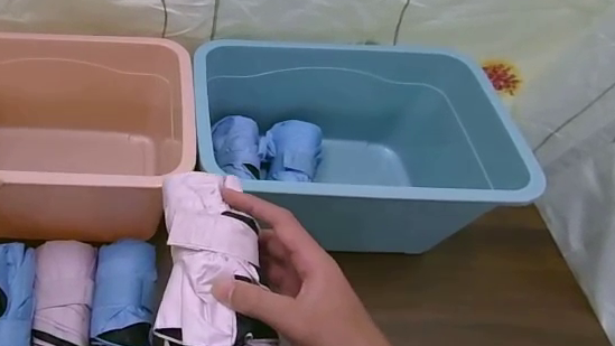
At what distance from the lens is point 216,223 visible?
0.397m

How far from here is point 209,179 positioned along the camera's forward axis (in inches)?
16.52

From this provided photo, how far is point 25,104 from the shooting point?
24.99 inches

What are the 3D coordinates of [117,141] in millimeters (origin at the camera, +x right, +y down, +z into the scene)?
(-240, -43, 694)

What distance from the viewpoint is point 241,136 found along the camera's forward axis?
2.273 ft

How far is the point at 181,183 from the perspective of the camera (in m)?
0.416

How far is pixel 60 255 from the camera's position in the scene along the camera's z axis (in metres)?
0.542

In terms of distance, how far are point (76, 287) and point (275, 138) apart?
12.51 inches

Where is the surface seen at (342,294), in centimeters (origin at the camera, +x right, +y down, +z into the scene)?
(2.0, 8.5, 38.5)

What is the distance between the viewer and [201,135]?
53.8cm

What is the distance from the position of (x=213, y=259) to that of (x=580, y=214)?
0.526 metres

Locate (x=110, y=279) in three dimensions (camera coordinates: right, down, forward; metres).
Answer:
(-0.195, 0.123, 0.549)

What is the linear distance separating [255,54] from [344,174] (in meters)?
0.235

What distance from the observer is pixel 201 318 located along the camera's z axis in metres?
0.355

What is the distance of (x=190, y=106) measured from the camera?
55.1 centimetres
